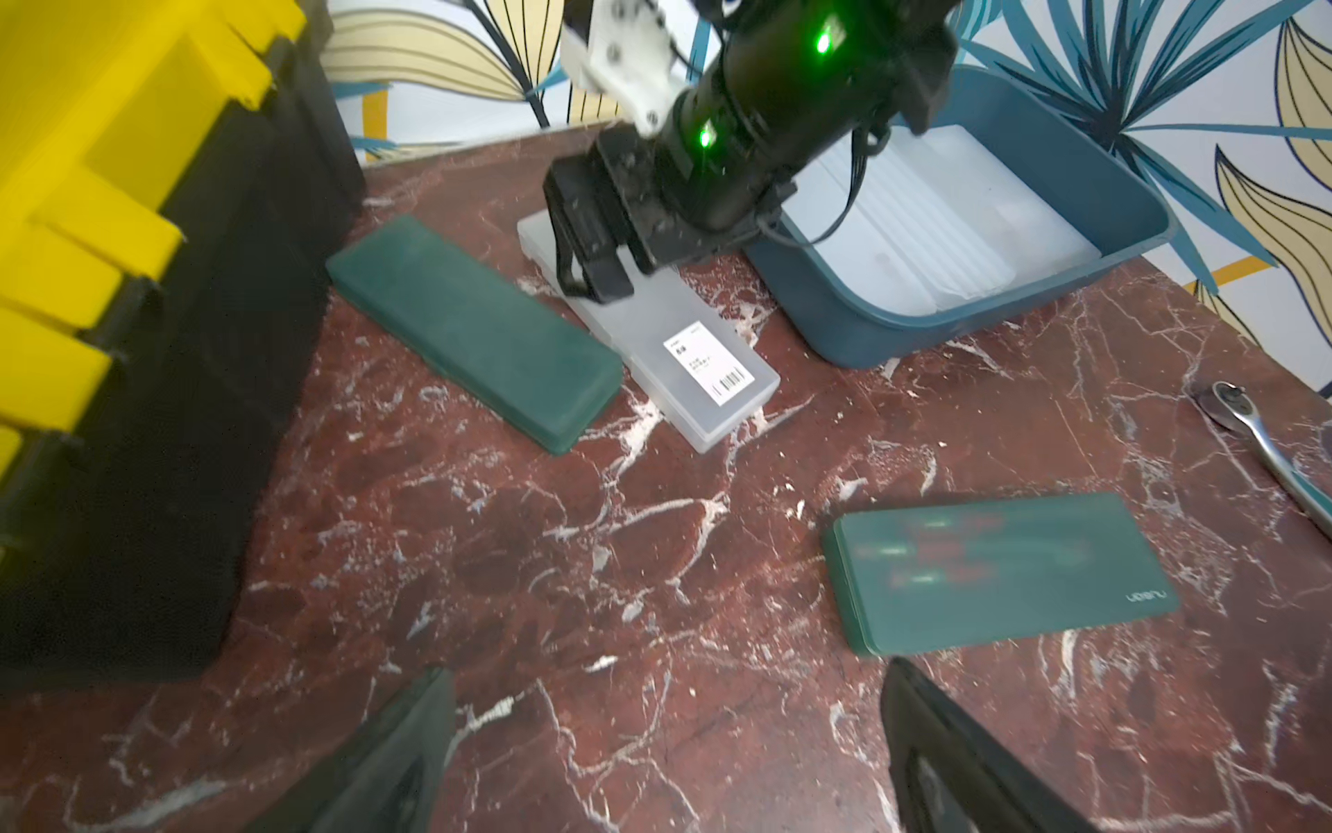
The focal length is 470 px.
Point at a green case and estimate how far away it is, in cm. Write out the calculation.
Position in the image: (483, 334)
Opposite edges: (357, 243), (599, 414)
Apparent size = √((599 - 357)² + (414 - 243)²) = 296 px
Physical size ≈ 19.7 cm
Depth = focal length · physical size / apparent size = 470 · 19.7 / 296 = 31.3 cm
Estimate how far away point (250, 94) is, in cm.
20.8
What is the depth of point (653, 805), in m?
0.213
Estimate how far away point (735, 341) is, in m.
0.322
